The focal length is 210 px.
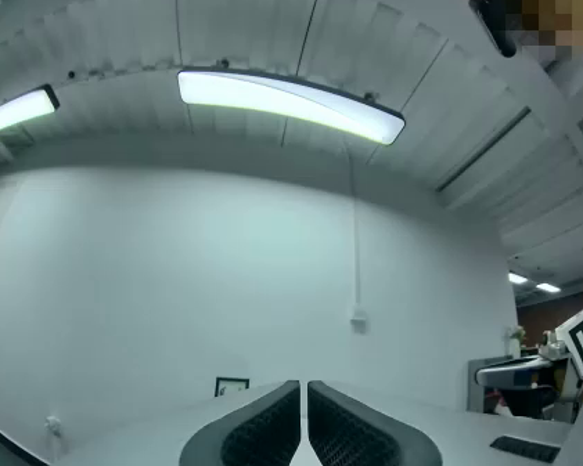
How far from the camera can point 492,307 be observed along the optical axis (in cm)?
136.2

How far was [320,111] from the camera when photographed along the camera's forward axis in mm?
1082

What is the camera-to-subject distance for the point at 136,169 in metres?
1.375

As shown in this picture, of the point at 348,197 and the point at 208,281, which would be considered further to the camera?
the point at 348,197

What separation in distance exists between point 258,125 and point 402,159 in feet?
3.940

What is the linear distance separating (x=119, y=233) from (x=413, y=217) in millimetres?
2128

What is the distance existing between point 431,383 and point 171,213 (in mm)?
2026

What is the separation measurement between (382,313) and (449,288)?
698mm

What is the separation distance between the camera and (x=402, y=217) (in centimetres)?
157.9

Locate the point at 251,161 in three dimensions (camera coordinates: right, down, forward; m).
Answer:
(-0.296, -0.541, 1.565)

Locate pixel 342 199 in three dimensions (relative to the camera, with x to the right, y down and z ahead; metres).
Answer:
(0.372, -0.250, 1.536)

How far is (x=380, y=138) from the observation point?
1.161 m

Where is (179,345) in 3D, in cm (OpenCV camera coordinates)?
(-58.4, 54.7, 89.5)

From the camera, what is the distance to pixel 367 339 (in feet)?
3.502

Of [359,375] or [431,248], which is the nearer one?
[359,375]

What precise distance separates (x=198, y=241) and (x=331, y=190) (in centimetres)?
98.6

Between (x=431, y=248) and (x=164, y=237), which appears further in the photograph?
(x=431, y=248)

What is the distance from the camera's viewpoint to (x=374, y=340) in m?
1.070

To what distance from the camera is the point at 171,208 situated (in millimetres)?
1265

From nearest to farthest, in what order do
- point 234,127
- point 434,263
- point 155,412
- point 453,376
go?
1. point 155,412
2. point 453,376
3. point 434,263
4. point 234,127

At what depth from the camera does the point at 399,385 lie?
0.951 meters

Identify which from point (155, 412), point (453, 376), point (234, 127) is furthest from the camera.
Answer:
point (234, 127)

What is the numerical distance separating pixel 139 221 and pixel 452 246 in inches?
93.93
